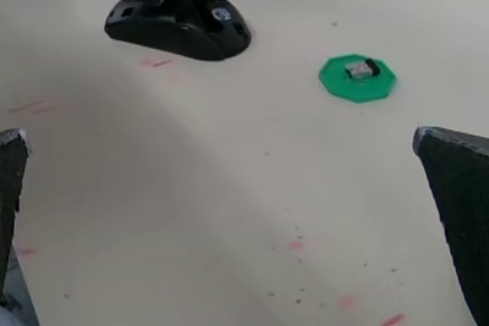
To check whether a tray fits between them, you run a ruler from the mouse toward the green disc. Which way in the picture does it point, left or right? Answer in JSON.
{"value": "right"}
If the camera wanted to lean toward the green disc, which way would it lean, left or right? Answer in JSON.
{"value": "right"}
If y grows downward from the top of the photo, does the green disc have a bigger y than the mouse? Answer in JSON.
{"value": "yes"}
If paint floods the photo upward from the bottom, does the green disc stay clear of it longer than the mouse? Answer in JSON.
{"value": "no"}
